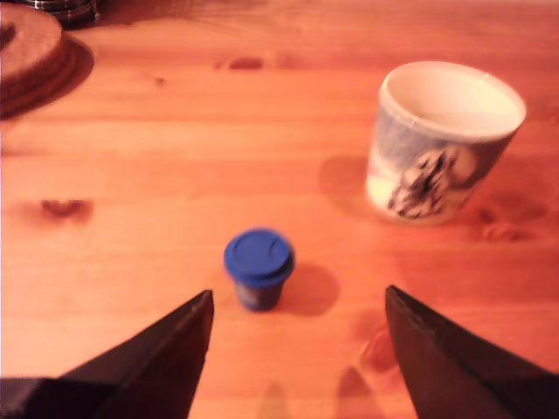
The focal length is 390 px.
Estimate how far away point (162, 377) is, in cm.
8.9
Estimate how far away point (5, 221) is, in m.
0.236
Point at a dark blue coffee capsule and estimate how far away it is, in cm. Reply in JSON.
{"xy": [259, 266], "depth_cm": 17.6}
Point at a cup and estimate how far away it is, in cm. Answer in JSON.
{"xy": [441, 139], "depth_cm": 21.8}
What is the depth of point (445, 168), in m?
0.233
